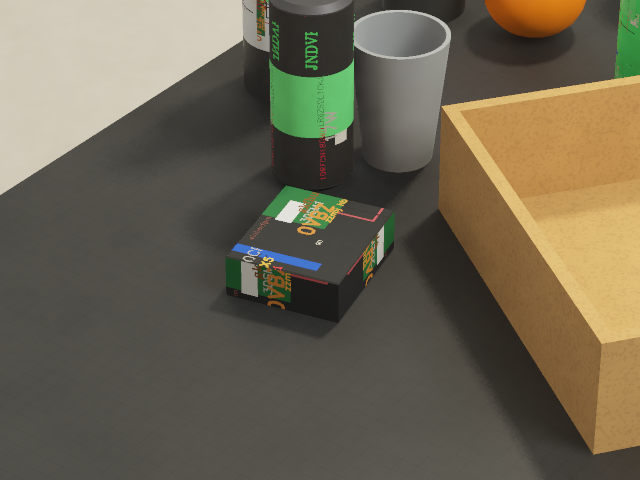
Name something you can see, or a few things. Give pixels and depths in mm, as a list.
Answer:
- cup (399, 86): 1535 mm

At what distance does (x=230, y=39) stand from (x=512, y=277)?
1.713 metres

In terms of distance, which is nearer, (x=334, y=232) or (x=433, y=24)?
(x=334, y=232)

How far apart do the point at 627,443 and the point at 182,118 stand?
1.447 feet

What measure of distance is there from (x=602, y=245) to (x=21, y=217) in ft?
1.195

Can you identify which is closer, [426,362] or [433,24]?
[426,362]

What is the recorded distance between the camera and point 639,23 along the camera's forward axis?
154.9 centimetres

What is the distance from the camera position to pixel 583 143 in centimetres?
153.8

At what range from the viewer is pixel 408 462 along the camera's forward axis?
1330 mm

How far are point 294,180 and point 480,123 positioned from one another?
0.129 m

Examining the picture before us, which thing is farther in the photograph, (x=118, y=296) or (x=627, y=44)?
(x=627, y=44)

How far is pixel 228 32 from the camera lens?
311.3 centimetres

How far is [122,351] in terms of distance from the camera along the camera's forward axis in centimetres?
141.6

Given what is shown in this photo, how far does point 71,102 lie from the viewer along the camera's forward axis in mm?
2966

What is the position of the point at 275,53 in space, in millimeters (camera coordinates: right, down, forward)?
(-28, -116, 1514)

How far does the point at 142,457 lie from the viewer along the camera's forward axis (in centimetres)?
133.4

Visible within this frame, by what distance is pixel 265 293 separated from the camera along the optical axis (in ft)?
4.756

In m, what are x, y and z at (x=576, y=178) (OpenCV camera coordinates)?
(0.163, -0.039, 1.551)
